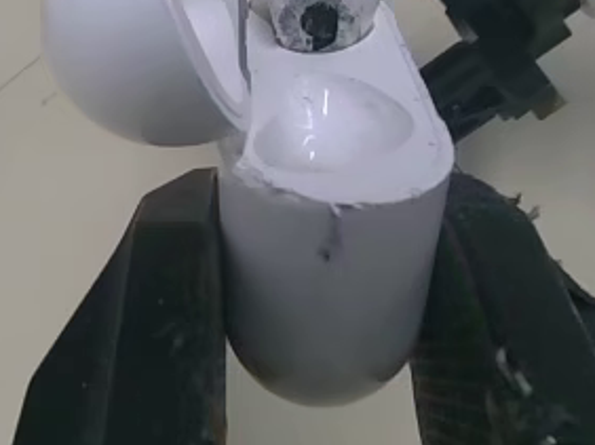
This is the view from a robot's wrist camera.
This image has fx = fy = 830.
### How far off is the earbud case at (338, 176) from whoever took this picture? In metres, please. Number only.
0.070

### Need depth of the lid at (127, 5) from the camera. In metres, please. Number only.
0.067

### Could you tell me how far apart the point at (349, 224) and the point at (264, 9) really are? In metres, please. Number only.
0.028

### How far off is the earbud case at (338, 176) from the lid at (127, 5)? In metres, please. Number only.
0.023

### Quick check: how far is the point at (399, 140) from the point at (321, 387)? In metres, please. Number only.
0.025

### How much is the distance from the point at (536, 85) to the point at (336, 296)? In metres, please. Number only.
0.168

